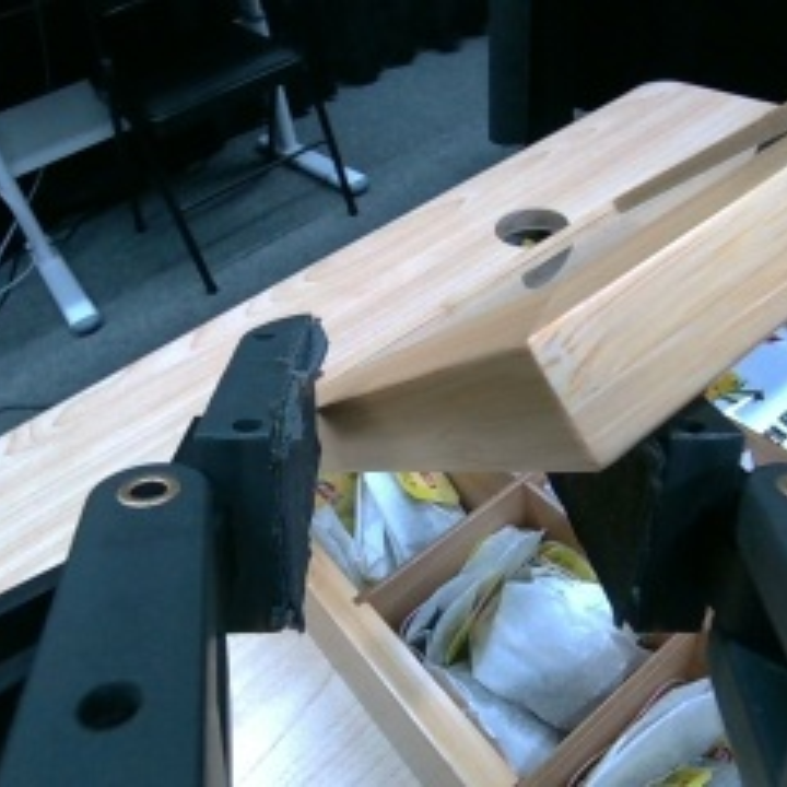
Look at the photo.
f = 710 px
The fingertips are 19.3 cm off the table.
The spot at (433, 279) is 0.0 cm above the table.
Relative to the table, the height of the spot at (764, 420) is 6.5 cm.
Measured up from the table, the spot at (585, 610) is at 6.7 cm.
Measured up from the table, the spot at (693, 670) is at 6.0 cm.
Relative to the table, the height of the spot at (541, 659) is 5.8 cm.
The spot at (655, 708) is 6.1 cm above the table.
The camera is 26.3 cm above the table.
